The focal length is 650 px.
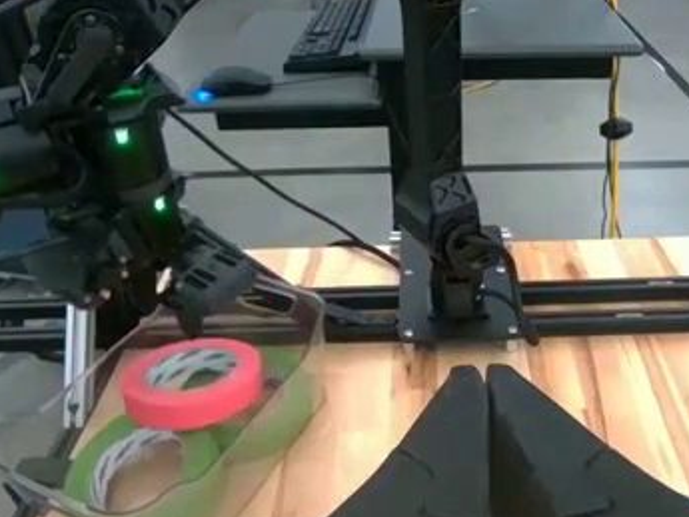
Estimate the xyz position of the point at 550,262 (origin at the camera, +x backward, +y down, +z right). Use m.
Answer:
(-0.762, 0.005, 0.251)

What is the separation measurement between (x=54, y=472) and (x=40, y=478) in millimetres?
13

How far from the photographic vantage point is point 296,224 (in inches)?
100.70

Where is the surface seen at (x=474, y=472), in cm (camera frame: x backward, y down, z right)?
(-6.7, 2.3, 1.4)

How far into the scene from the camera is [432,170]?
590 millimetres

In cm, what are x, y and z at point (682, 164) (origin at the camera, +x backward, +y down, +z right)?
(-276.5, -42.6, 152.4)

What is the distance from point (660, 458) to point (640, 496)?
54.3 centimetres

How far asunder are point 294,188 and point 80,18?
2.47 metres

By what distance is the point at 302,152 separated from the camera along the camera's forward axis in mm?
3165

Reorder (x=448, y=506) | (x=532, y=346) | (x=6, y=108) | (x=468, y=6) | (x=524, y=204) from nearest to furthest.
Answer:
(x=448, y=506), (x=6, y=108), (x=532, y=346), (x=468, y=6), (x=524, y=204)

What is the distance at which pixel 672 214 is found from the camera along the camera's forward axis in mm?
2435

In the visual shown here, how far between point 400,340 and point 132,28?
15.59 inches

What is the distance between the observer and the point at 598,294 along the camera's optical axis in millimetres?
691

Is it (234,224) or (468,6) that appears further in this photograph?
(234,224)

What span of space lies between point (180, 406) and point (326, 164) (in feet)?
8.40

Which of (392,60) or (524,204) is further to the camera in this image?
(524,204)

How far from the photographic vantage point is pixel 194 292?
501mm

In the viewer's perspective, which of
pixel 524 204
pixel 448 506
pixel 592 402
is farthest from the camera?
pixel 524 204

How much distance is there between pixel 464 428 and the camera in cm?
7.7

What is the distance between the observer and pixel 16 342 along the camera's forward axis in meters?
0.74

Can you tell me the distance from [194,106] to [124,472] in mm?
721

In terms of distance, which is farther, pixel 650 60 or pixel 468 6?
pixel 650 60

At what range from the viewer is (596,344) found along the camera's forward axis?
25.55 inches
